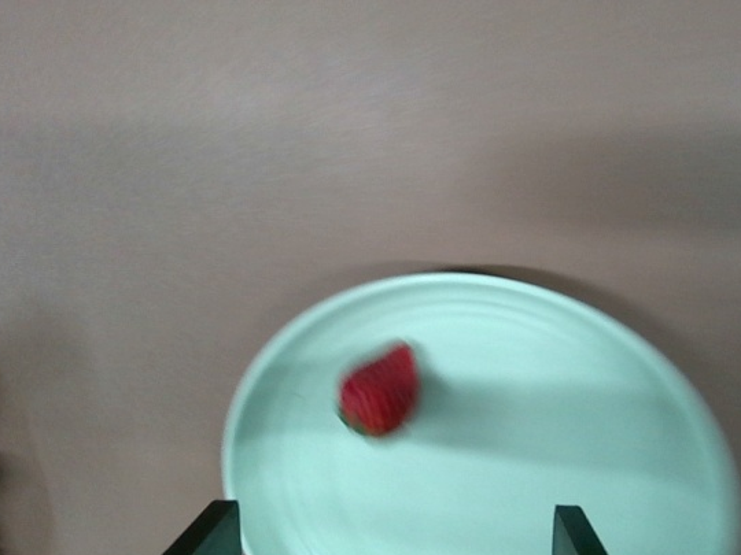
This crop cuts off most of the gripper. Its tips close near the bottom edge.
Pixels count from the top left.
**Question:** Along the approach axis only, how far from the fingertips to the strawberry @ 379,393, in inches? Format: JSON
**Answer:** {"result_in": 1.5}

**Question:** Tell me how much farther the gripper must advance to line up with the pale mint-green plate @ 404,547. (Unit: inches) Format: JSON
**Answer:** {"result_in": 3.2}

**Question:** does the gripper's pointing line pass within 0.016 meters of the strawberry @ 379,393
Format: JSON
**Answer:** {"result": false}

